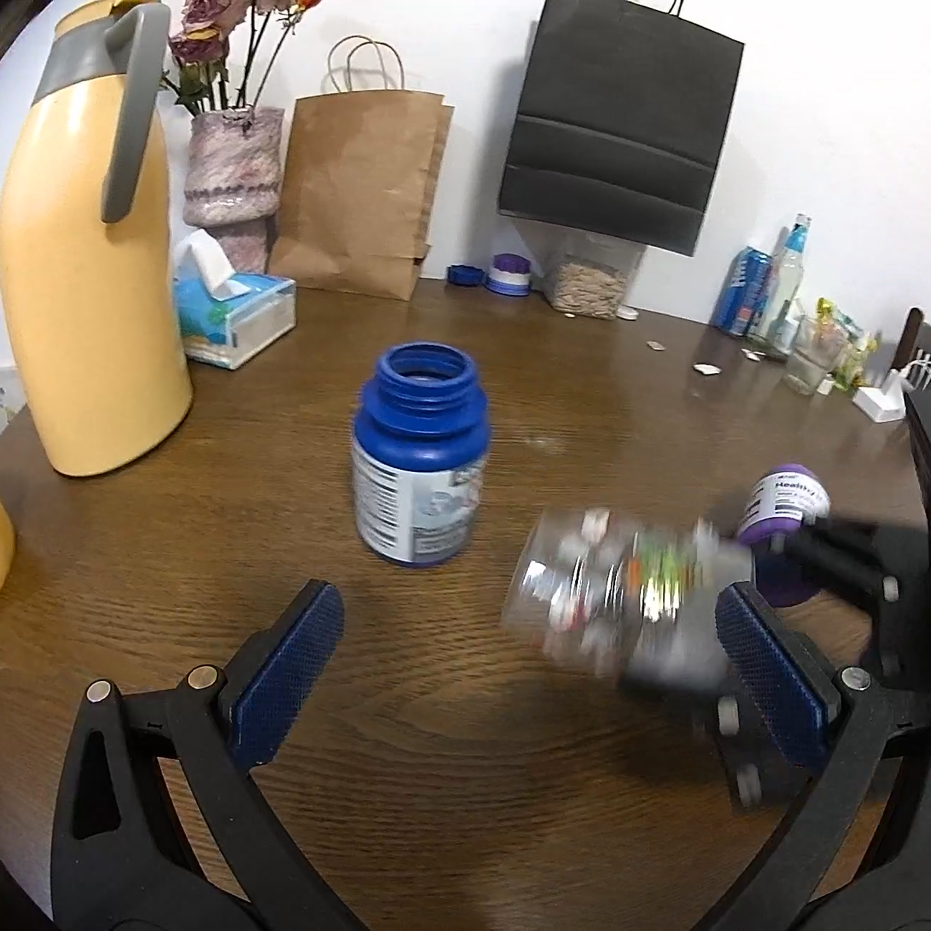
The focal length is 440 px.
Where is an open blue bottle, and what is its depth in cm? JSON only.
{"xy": [421, 459], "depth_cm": 17.1}
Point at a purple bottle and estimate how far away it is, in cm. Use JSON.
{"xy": [786, 509], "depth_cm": 21.6}
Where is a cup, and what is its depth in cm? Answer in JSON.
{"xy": [625, 595], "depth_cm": 15.5}
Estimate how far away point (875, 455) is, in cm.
48.5
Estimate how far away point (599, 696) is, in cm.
17.8
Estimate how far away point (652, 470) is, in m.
0.326
